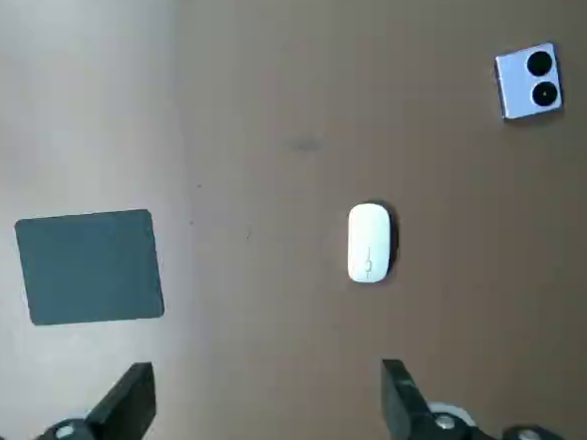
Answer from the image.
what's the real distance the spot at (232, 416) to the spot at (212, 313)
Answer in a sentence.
It comes to 16.8 cm.
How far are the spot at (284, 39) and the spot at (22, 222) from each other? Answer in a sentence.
I'd say 46.8 cm.
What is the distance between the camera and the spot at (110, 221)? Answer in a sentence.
It's about 56.4 cm away.
